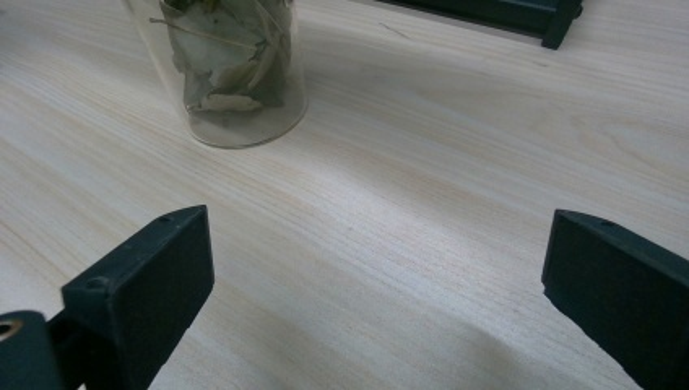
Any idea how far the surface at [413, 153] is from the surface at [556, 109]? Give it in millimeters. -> The 3D distance between the surface at [413, 153] and the surface at [556, 109] comes to 80 mm.
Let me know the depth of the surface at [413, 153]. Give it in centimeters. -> From the lens, the surface at [413, 153] is about 16.1 cm away.
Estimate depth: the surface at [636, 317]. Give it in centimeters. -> From the lens, the surface at [636, 317] is about 6.6 cm away.
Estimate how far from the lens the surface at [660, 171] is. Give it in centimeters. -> The range from the camera to the surface at [660, 171] is 14.9 cm.
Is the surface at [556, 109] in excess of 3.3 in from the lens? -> Yes.
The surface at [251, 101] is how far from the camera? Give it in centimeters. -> From the viewpoint of this photo, the surface at [251, 101] is 15.4 cm away.
